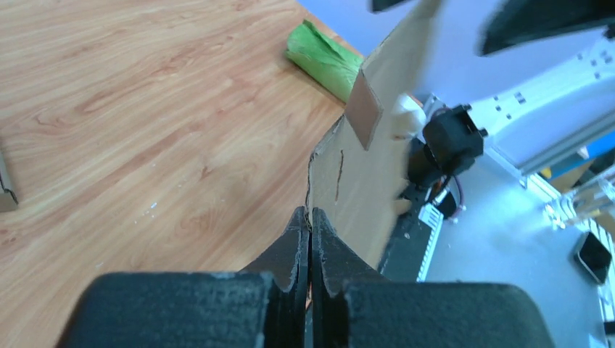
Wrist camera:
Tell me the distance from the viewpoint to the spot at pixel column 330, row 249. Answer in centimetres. ~9.4 cm
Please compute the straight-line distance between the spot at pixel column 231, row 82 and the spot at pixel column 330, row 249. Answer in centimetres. ~46.9 cm
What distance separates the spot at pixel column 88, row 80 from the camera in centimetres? ~39.9 cm
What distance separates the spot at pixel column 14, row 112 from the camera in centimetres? ~34.1 cm
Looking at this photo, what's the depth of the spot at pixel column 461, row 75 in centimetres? ~71.7 cm
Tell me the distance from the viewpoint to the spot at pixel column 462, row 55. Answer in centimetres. ~69.1 cm
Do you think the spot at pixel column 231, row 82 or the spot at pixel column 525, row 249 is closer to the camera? the spot at pixel column 231, row 82
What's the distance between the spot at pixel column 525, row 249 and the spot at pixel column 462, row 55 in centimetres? ~42.8 cm
